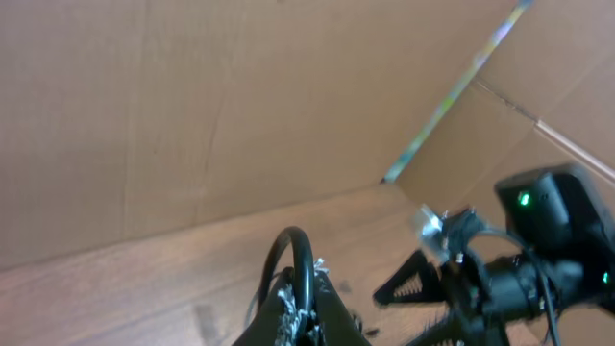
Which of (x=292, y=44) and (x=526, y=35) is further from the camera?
(x=526, y=35)

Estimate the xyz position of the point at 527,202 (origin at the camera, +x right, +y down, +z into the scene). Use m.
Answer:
(0.202, 0.027, 0.287)

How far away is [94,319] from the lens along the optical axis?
0.521m

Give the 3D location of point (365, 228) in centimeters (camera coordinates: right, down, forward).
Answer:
(17.0, 16.3, 93.2)

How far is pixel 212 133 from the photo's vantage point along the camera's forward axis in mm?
568

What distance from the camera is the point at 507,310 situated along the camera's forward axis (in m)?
0.277

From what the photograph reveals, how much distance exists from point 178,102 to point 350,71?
0.342 metres

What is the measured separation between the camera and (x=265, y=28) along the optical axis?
0.478m

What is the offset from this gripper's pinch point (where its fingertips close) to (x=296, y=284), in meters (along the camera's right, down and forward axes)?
(-0.002, -0.005, -0.015)

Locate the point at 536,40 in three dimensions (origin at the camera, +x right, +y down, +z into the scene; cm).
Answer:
(56.7, -32.9, 76.7)

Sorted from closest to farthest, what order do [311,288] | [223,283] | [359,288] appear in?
[311,288] < [223,283] < [359,288]

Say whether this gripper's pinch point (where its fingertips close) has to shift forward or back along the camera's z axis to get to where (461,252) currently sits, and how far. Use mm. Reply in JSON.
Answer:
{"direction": "forward", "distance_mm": 182}

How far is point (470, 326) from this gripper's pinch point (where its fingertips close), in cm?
22.0

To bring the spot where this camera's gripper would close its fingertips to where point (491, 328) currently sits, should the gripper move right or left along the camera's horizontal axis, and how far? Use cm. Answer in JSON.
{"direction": "right", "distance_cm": 15.6}

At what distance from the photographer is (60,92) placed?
39.1 centimetres

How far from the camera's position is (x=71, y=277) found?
554 mm

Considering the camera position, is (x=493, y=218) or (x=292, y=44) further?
(x=493, y=218)

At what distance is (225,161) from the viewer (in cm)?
63.6

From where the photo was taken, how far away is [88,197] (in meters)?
0.520

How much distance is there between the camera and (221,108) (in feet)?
1.768

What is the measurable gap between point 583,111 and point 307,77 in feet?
2.121

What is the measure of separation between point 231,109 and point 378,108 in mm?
395

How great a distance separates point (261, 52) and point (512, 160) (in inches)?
28.92

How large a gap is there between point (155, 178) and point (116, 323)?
255 millimetres

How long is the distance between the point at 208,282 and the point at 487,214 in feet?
2.597

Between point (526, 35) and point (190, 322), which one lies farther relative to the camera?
point (526, 35)

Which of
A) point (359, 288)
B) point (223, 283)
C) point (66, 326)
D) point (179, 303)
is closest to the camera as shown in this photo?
point (66, 326)
